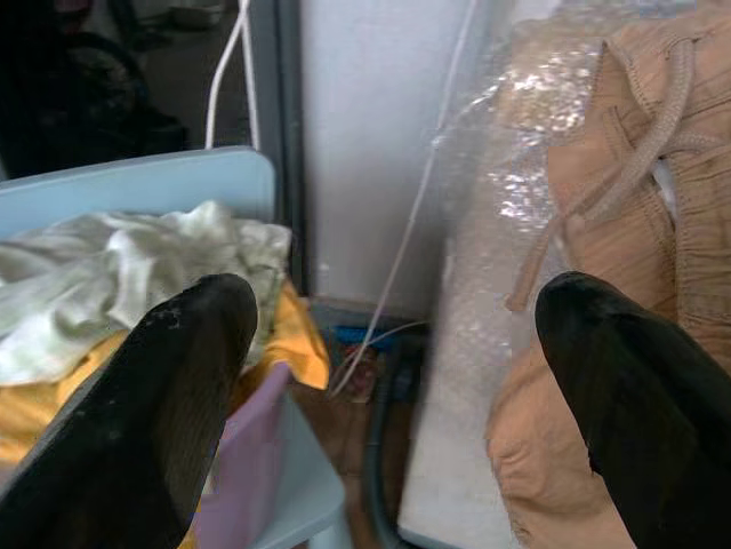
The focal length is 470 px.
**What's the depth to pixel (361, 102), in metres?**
0.871 m.

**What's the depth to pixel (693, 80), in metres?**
0.266 m.

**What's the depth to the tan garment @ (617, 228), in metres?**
0.290 m.

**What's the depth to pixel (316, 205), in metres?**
0.964 m.

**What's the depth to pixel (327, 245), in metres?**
1.018 m.

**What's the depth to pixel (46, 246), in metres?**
0.433 m.

